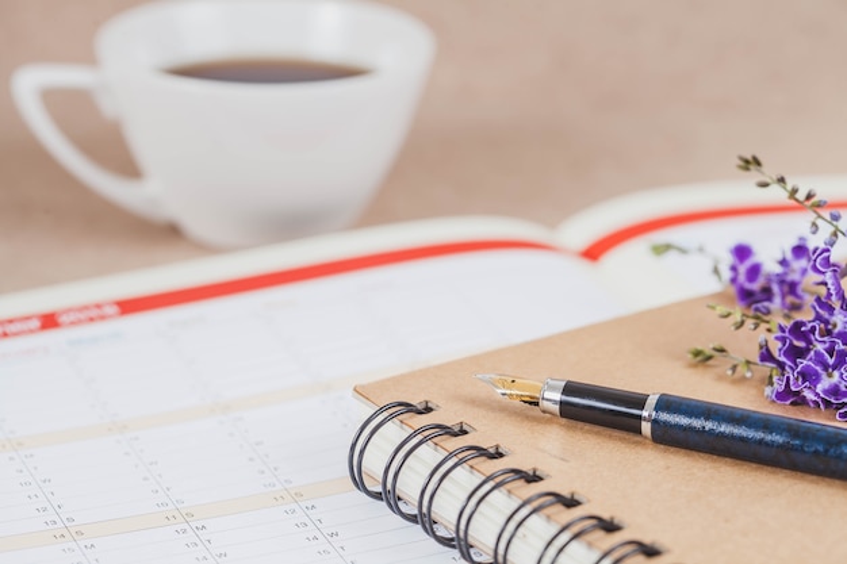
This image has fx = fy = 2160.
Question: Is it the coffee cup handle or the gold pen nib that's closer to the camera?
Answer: the gold pen nib

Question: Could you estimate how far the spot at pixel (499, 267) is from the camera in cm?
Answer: roughly 62.5 cm

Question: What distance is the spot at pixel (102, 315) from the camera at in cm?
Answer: roughly 59.0 cm

